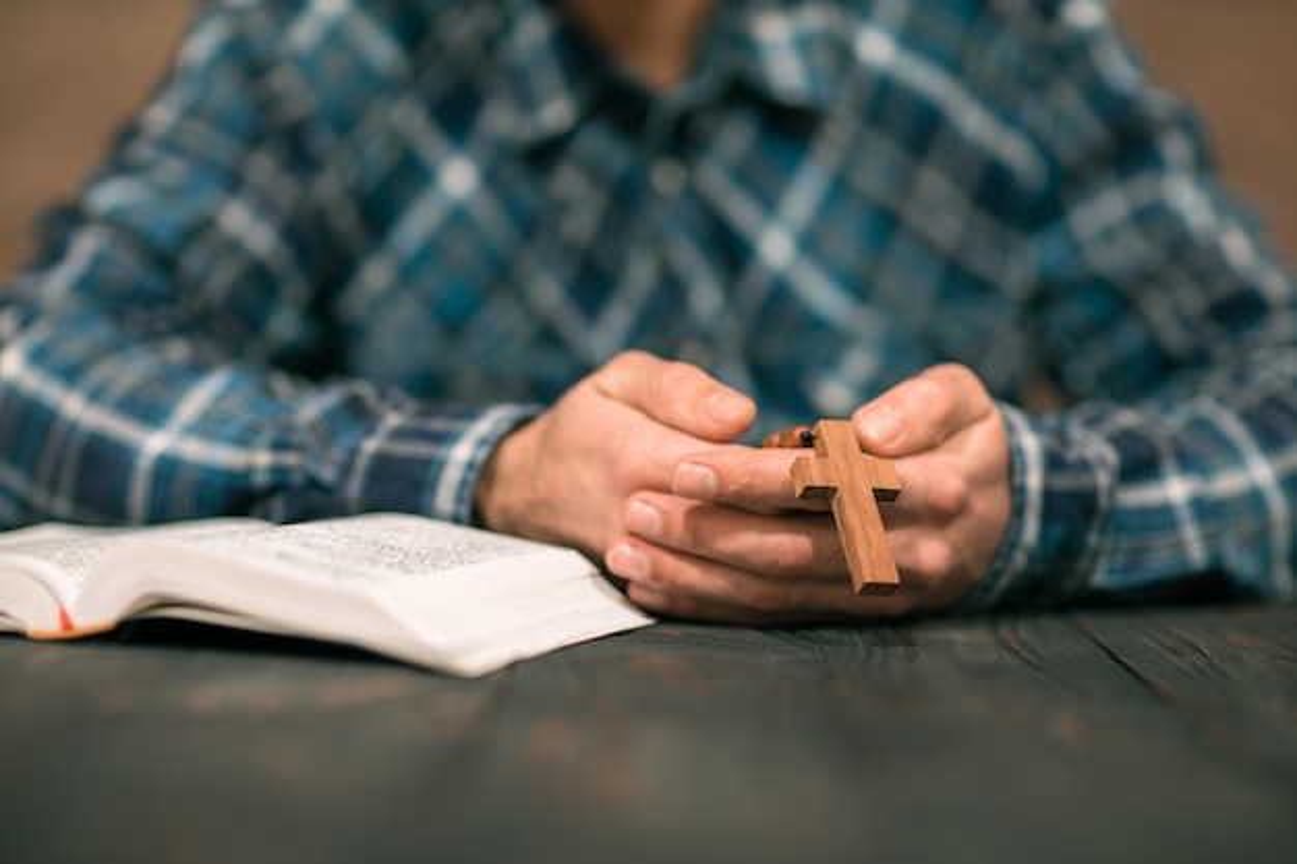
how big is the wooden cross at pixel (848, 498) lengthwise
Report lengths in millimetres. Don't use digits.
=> Sixty-six millimetres.
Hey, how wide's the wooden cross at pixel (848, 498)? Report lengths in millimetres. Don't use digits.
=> Thirty-six millimetres.
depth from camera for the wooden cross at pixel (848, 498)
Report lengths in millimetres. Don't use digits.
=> Six hundred nineteen millimetres.
